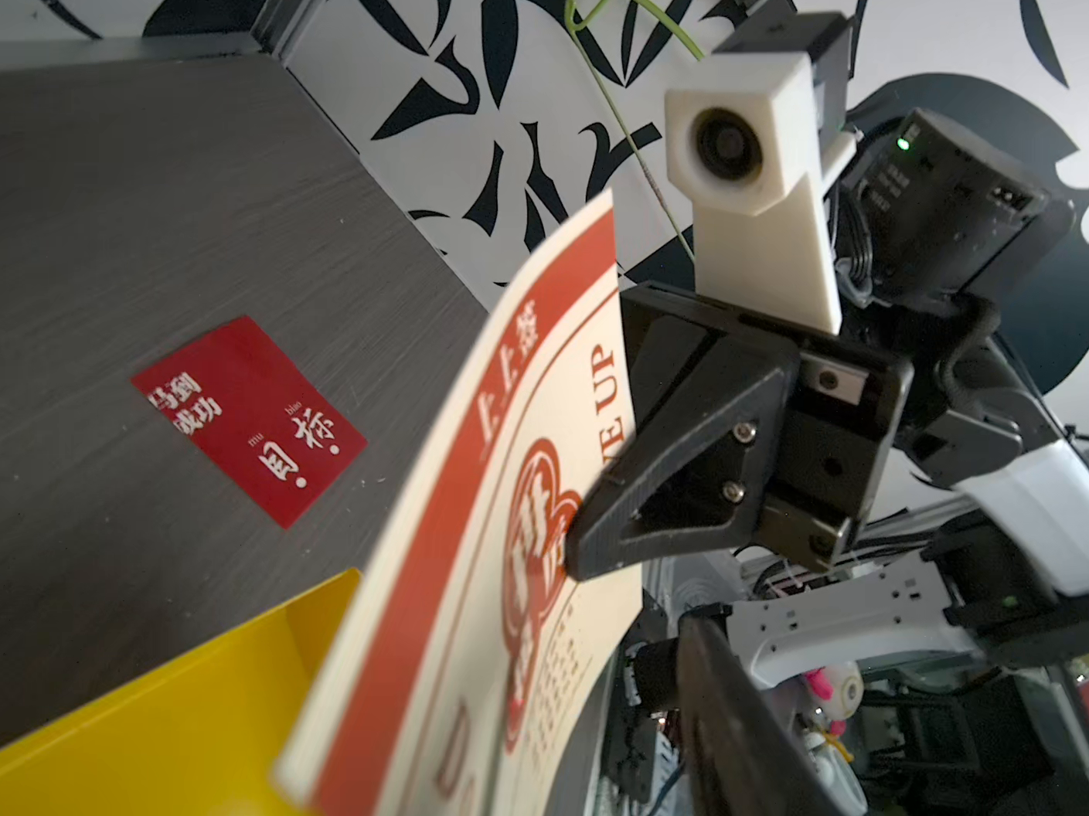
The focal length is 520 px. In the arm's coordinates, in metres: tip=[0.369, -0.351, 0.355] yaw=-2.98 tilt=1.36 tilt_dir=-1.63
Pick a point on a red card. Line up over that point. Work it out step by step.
Red card: at (231, 392)
Going straight down, the gripper lands at: (514, 678)
Error right in the image ≈ -0.049 m
Error up in the image ≈ 0.237 m
Image right, in the arm's axes = (cos(yaw), sin(yaw)) = (cos(-2.98), sin(-2.98)) = (-0.987, -0.161)
Image up, in the arm's axes = (-sin(yaw), cos(yaw)) = (0.161, -0.987)
Move = error right · image right + error up · image up = -0.049 · (-0.987, -0.161) + 0.237 · (0.161, -0.987) = (0.087, -0.226) m
Goal = tip + move = (0.369, -0.351) + (0.087, -0.226) = (0.456, -0.577) m
Distance to move = √(0.087² + (-0.226)²) = 0.242 m
Lined up before moving (within 0.02 m)? 0.242 ≥ 0.02, so no
